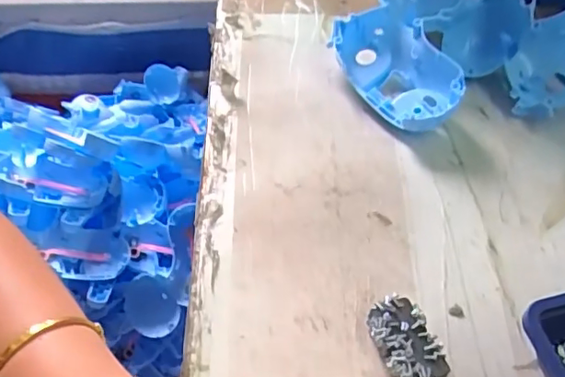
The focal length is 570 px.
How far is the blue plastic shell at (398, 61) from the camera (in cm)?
45.1
